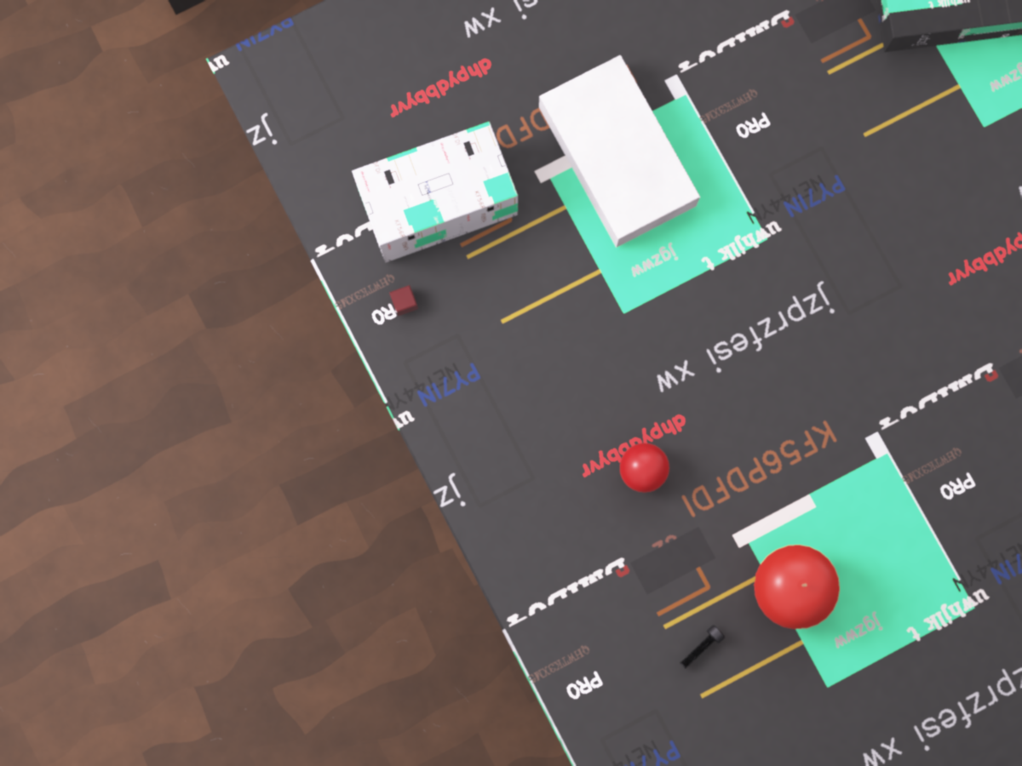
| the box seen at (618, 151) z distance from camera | 151 cm |
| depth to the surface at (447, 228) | 149 cm |
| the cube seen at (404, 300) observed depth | 150 cm |
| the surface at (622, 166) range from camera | 150 cm |
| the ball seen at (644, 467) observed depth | 145 cm |
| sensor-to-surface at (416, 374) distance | 151 cm |
